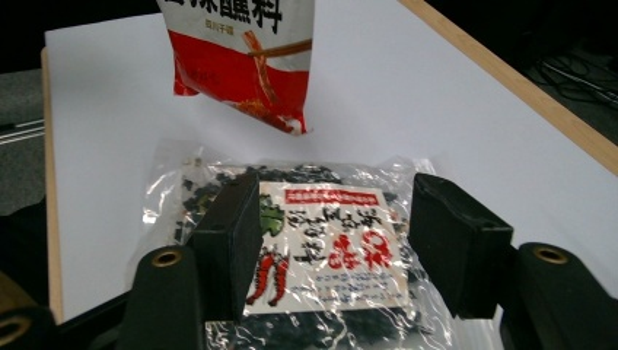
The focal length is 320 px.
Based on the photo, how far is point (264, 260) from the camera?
0.225 metres

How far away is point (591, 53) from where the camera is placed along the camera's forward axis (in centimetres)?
171.6

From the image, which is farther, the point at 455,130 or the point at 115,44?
the point at 115,44

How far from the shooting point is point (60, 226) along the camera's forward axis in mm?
260

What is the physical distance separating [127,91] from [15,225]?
0.631 ft

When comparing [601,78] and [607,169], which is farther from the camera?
[601,78]

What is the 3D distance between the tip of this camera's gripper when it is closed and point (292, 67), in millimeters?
118

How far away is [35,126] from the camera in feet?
3.818

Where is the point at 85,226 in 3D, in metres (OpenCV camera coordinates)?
(-0.185, 0.043, 0.261)

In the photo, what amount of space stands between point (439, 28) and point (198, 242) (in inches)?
22.08

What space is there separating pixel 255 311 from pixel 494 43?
1.663 meters

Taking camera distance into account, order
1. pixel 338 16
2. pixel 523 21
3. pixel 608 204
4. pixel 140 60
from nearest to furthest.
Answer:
pixel 608 204, pixel 140 60, pixel 338 16, pixel 523 21

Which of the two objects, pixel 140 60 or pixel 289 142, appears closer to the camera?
pixel 289 142

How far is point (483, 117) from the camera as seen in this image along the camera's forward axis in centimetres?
36.7

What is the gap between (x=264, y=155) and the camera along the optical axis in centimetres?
31.4

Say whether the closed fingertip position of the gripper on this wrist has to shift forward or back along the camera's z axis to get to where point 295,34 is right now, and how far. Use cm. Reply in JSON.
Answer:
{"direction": "forward", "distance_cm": 7.5}

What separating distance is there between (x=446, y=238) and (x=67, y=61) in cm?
46.7

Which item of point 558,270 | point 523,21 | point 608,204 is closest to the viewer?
point 558,270

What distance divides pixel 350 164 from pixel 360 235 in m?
0.073

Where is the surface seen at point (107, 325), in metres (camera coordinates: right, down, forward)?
(-0.040, 0.030, 0.062)

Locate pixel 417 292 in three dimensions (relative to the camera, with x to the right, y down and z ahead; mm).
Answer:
(79, 85, 229)

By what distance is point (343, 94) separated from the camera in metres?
0.375

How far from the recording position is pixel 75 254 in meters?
0.247

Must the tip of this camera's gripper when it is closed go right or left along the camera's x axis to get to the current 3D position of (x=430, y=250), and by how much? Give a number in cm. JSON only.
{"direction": "right", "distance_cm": 2.4}

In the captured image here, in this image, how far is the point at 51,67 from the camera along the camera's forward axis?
0.371 meters

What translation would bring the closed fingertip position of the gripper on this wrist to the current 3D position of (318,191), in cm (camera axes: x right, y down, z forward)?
(-0.1, 0.7, 14.9)

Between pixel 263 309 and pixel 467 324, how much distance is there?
0.148m
